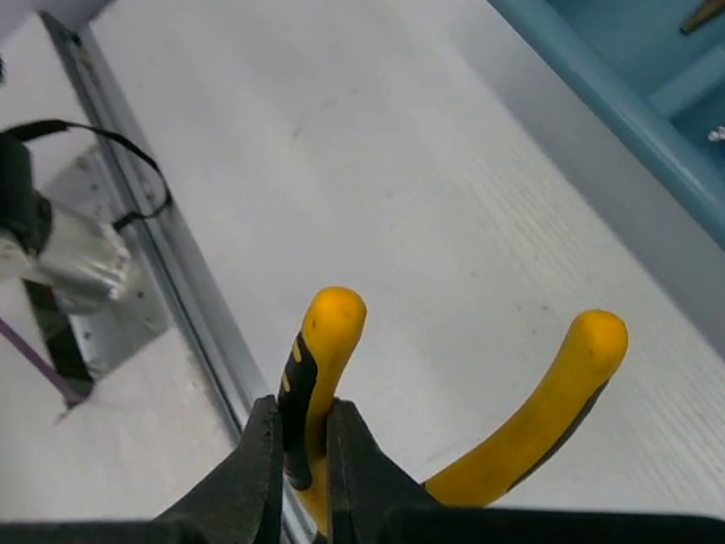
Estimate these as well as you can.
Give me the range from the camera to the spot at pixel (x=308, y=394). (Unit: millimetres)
132 millimetres

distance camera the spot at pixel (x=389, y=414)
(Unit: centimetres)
40 centimetres

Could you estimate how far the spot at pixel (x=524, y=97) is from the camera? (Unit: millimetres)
431 millimetres

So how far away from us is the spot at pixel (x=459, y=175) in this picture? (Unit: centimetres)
43 centimetres

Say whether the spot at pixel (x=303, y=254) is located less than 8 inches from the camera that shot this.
no

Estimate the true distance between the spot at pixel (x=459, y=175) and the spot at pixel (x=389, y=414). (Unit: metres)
0.17 metres

